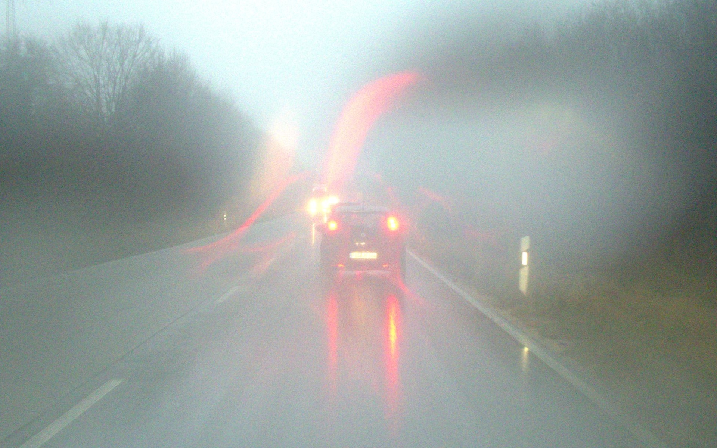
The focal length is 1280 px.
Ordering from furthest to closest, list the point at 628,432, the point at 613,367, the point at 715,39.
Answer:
the point at 715,39
the point at 613,367
the point at 628,432

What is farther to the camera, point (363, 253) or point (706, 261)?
point (706, 261)

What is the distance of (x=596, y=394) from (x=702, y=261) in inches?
658

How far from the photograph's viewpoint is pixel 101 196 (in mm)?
49245

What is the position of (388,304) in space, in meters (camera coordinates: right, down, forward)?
(0.60, 1.56, 23.75)

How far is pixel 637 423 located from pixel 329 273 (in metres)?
15.0

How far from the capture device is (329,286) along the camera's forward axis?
77.6ft

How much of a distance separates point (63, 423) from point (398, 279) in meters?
15.4

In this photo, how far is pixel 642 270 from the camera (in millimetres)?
29614

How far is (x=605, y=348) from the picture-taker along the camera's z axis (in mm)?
12992

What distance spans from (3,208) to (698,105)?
1937cm

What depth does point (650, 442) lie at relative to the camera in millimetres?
8258

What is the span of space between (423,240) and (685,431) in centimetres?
1525

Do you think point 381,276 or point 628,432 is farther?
point 381,276

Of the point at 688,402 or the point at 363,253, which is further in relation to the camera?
the point at 363,253

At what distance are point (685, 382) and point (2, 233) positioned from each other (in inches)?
1116

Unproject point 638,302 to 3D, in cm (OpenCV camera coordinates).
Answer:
(416, 122, 1887)

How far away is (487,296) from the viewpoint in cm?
1905

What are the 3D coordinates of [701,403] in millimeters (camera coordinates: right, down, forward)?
(2450, 1291, 9066)

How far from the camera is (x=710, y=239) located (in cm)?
2367

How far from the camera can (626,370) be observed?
1139 centimetres

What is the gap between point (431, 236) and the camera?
23824mm

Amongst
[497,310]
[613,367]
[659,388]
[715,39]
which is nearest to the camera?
[659,388]
